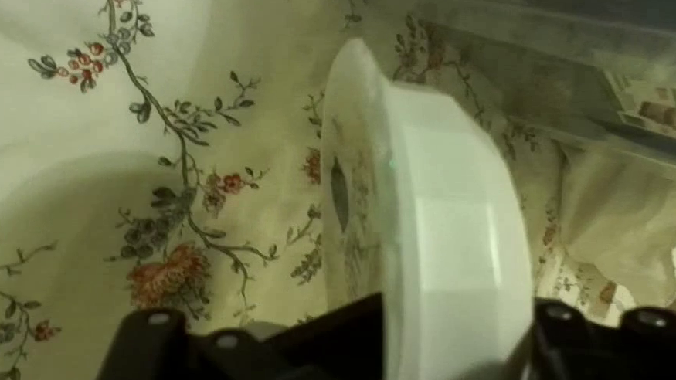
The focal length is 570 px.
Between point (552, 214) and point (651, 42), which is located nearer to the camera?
point (651, 42)

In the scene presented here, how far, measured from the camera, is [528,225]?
56.0cm

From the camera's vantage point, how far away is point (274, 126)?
0.28m

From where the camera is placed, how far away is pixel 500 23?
28.1 cm

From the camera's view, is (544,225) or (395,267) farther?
(544,225)

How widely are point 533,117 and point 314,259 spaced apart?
0.26 metres

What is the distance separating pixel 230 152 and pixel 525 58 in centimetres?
23.6

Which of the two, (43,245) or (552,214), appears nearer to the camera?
(43,245)

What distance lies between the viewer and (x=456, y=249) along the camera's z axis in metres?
0.12

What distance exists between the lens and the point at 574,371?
98 mm

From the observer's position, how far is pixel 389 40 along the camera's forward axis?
13.16 inches

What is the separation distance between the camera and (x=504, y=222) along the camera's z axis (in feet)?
0.41

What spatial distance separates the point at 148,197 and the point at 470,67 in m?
0.27

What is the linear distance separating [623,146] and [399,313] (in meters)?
0.40

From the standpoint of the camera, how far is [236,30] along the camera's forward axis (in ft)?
0.83

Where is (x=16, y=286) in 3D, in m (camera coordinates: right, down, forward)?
(-0.119, 0.036, 0.204)

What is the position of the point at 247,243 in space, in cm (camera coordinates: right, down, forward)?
(-4.6, 2.7, 28.4)
